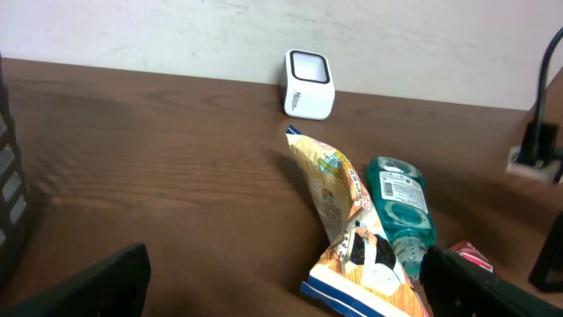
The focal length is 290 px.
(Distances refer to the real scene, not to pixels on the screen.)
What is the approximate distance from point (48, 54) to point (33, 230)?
390 millimetres

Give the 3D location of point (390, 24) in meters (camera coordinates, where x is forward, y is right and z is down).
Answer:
(0.605, 0.227, -0.288)

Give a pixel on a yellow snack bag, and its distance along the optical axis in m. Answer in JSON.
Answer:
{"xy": [352, 230], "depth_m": 0.227}

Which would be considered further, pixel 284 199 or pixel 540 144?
pixel 284 199

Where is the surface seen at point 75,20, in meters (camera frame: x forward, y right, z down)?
(0.470, -0.347, -0.230)

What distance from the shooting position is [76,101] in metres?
0.419

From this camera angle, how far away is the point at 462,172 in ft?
1.614

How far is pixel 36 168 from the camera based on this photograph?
30.3cm

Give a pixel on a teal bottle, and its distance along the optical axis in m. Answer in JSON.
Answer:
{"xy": [400, 207], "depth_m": 0.326}

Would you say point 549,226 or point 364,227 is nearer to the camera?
point 364,227

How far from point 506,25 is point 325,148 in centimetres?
68.6

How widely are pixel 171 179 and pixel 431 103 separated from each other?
0.686 metres

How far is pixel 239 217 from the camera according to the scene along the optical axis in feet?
1.015

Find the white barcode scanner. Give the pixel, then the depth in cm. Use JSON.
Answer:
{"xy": [308, 84], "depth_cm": 49.7}

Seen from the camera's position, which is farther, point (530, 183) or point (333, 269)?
point (530, 183)

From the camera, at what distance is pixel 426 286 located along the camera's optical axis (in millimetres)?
91

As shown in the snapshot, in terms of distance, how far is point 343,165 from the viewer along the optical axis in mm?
275

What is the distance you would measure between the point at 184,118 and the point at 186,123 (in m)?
0.017

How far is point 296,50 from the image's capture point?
546 mm

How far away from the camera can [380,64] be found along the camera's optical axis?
2.162 ft
